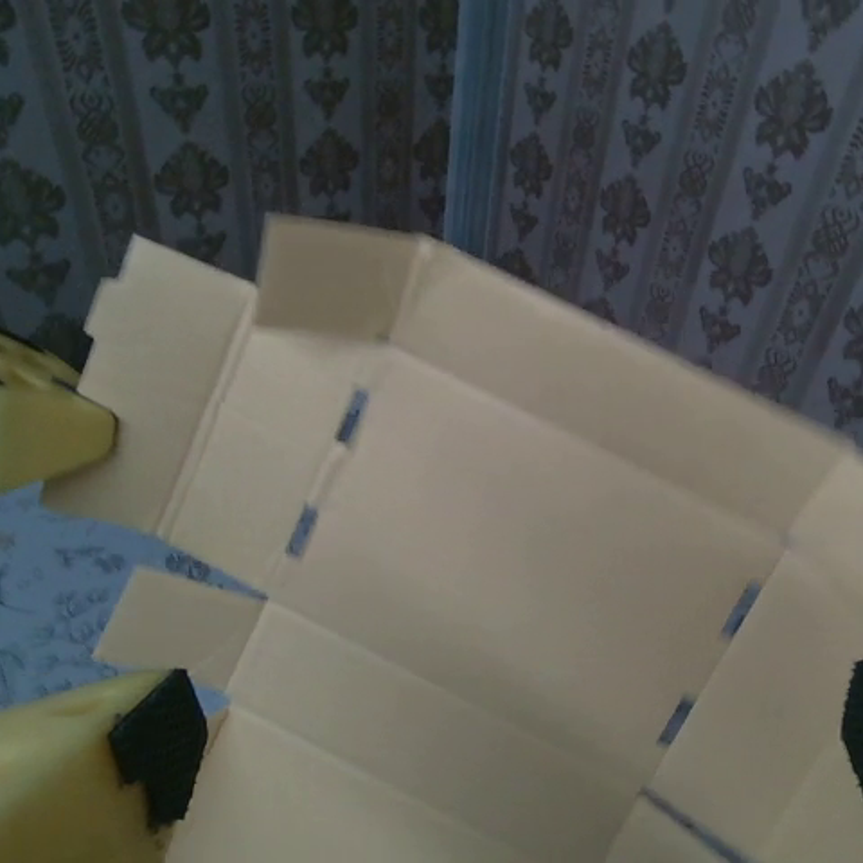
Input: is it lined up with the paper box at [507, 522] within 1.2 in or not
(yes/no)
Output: No
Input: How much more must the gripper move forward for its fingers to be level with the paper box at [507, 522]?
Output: 12.1 cm
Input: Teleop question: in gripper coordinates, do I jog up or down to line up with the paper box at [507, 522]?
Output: Down
